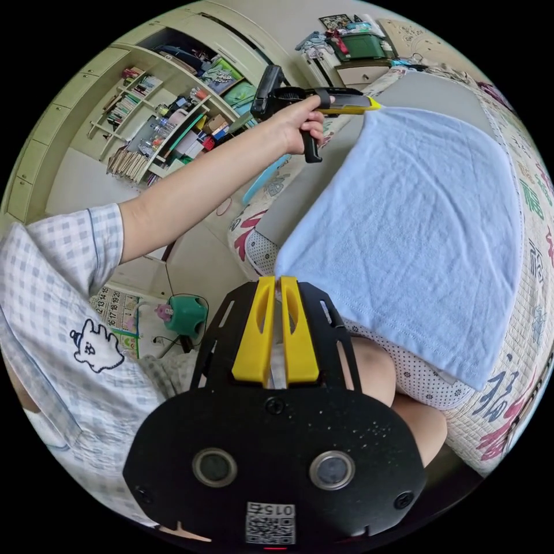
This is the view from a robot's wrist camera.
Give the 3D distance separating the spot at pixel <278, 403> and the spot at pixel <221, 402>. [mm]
20
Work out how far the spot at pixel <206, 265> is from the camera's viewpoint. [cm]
184.4
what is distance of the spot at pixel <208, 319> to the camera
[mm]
1663
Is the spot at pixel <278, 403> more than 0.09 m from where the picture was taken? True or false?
false
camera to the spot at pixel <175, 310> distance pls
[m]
1.445
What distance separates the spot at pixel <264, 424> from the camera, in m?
0.040
